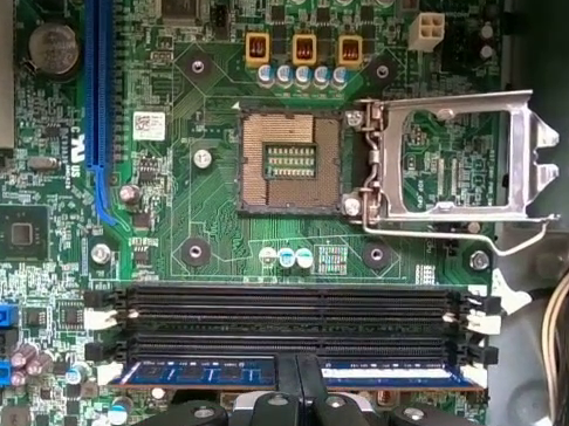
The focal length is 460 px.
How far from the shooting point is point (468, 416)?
198mm

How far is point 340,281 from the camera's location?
19.3 cm

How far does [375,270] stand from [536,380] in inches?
3.68

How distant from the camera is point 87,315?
16.8 centimetres

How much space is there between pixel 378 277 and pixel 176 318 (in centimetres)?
8.5

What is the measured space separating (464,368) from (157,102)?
162 millimetres

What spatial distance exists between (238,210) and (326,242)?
0.127 feet

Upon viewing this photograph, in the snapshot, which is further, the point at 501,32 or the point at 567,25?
the point at 501,32

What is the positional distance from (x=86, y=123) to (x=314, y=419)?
0.14 meters

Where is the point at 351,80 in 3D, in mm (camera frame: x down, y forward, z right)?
(-54, 193, 27)

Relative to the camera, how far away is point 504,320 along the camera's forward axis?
0.677 ft

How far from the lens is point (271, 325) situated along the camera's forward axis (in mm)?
186

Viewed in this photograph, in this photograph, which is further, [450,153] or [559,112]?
[450,153]

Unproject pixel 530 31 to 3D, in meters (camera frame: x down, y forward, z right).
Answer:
(-0.073, 0.194, 0.099)

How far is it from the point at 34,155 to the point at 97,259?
0.05 metres

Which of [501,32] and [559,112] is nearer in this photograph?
[559,112]

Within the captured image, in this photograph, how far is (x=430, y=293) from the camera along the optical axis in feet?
0.62

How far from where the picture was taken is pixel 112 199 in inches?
7.40

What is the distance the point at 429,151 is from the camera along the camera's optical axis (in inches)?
7.69

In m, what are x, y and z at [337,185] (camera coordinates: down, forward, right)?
(-0.011, 0.190, 0.021)

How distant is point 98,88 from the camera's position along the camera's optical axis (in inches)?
7.15
